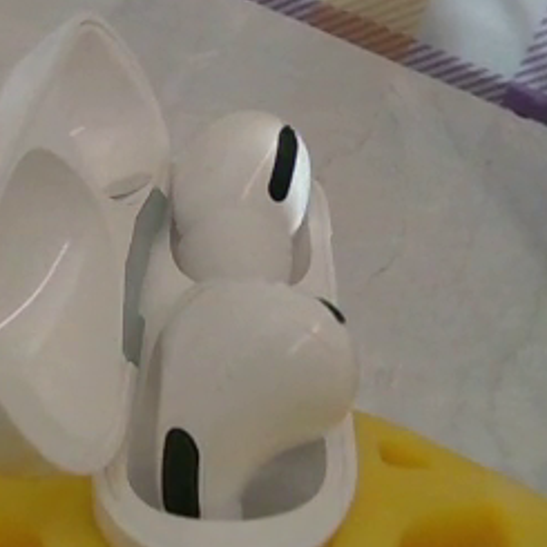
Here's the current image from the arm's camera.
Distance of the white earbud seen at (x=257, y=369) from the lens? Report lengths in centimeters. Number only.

6.7

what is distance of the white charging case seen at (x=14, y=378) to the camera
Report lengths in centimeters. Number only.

5.8

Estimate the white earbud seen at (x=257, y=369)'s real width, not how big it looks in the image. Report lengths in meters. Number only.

0.015

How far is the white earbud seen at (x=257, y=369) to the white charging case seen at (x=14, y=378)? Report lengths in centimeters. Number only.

1.9

